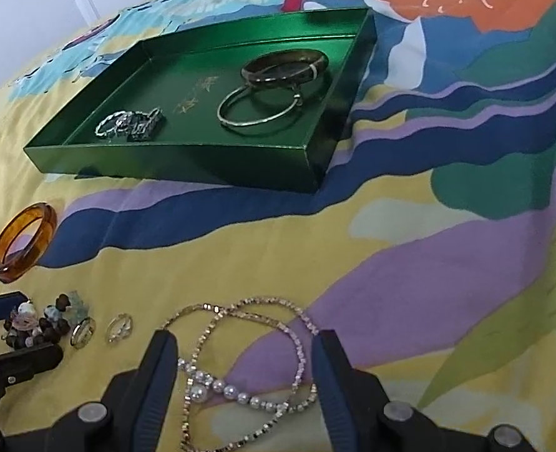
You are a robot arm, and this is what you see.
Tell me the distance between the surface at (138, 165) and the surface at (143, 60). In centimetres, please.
26.2
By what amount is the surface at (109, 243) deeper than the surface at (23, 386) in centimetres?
5.8
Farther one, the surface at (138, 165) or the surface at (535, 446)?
surface at (138, 165)
